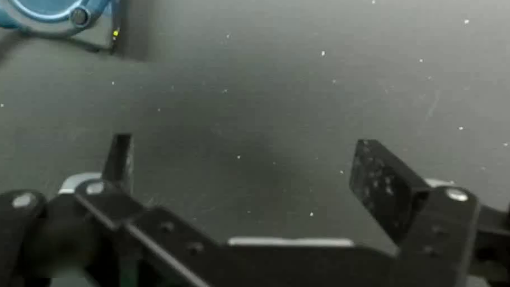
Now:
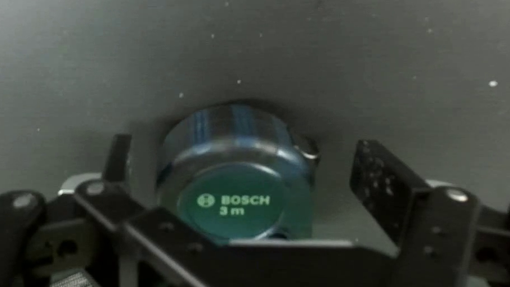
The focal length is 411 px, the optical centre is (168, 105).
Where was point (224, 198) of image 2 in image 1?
out of view
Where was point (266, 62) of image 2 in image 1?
out of view
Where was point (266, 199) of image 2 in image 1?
out of view
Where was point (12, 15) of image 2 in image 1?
out of view
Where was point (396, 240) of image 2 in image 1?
on the gripper
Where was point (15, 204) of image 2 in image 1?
on the gripper
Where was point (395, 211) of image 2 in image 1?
on the gripper
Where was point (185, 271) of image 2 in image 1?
on the gripper
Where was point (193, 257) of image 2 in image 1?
on the gripper
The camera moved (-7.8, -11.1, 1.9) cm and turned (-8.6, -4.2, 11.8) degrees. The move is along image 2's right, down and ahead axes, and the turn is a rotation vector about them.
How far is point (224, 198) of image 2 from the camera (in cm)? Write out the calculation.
Same point in image 1: out of view, so can't triangulate
Depth by eye ≈ 15.2 cm
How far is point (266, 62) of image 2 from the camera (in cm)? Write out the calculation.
Same point in image 1: out of view, so can't triangulate
Depth by eye ≈ 16.2 cm
